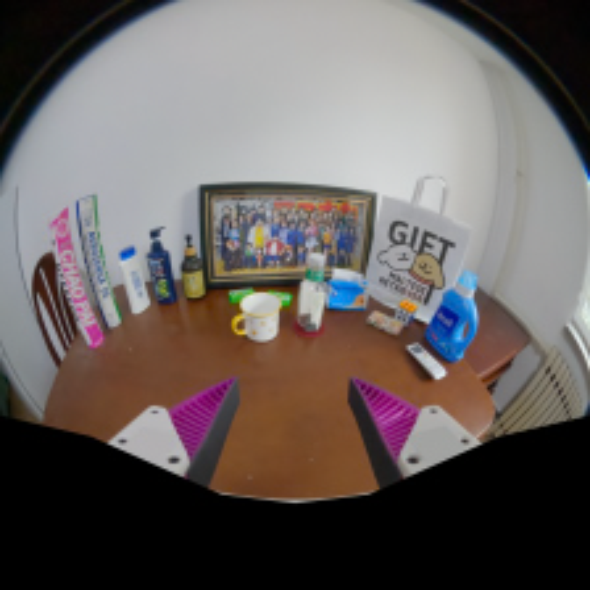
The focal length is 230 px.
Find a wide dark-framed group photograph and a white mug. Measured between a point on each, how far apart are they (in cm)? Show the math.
Wide dark-framed group photograph: pixel (288, 230), depth ≈ 73.4 cm
White mug: pixel (259, 317), depth ≈ 50.3 cm
Gap across the image ≈ 26.5 cm
Depth gap = 73.4 - 50.3 = 23.1 cm
Straight-line distance = √(gap across the image² + depth gap²) = √(26.5² + 23.1²) = 35.2 cm
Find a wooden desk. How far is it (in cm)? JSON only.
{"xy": [291, 396], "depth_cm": 42.4}
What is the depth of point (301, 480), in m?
0.273
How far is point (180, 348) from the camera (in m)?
0.496
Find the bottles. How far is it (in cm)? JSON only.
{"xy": [161, 269], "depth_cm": 57.9}
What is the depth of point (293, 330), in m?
0.600
